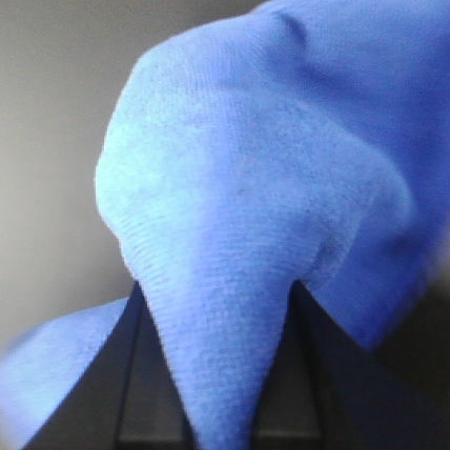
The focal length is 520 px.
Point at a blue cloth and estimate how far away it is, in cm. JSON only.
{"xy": [308, 139], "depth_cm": 13.0}
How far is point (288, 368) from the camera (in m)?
0.09
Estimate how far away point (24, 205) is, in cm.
20.0
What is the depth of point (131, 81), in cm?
13.6
